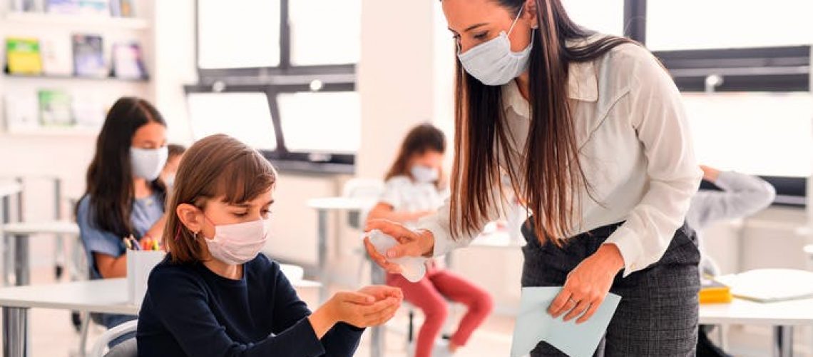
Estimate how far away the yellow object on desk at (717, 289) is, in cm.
220.9
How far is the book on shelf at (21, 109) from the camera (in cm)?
637.1
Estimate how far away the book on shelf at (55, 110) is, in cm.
655.1
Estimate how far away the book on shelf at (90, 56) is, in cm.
671.1
